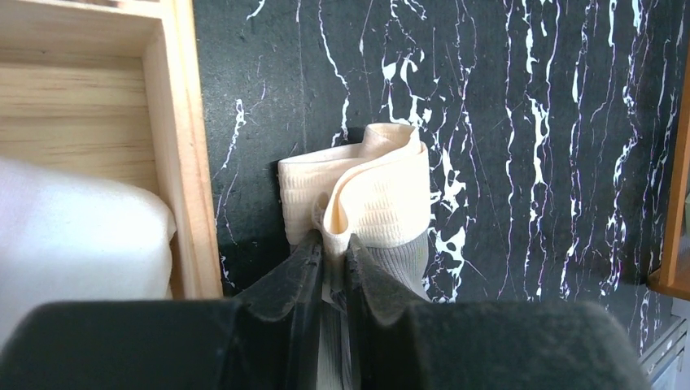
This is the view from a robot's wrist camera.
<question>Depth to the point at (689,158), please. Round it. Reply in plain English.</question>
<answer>The z-distance from the camera to the point at (689,158) is 0.39 m.</answer>
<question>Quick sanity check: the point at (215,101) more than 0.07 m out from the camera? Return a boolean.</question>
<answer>True</answer>
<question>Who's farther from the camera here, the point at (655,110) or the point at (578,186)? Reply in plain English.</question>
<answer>Of the point at (655,110) and the point at (578,186), the more remote from the camera is the point at (655,110).</answer>
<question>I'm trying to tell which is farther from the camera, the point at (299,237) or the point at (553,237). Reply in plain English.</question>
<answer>As for the point at (299,237) and the point at (553,237), the farther away is the point at (553,237).</answer>
